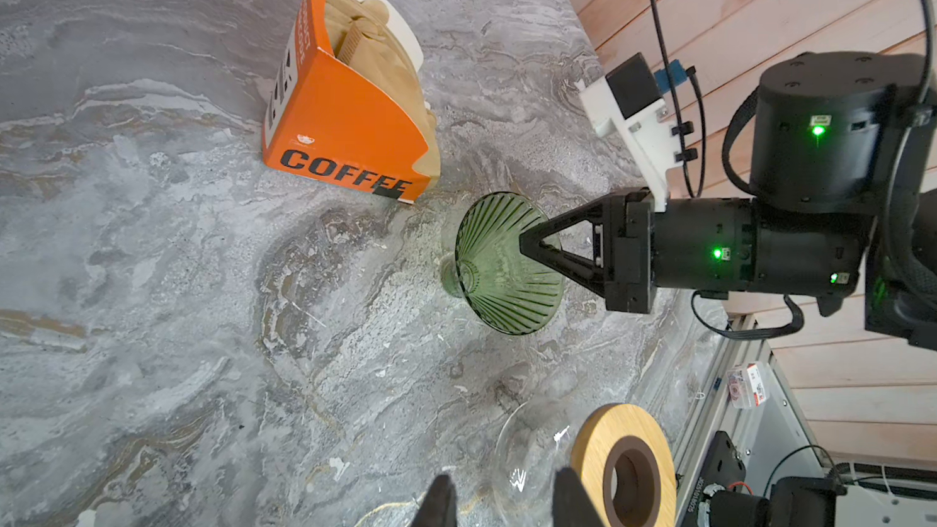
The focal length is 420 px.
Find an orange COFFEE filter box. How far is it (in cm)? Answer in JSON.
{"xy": [350, 123], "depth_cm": 25.0}
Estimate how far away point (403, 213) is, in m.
0.346
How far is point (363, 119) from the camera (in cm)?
24.9
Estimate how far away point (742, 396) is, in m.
0.595
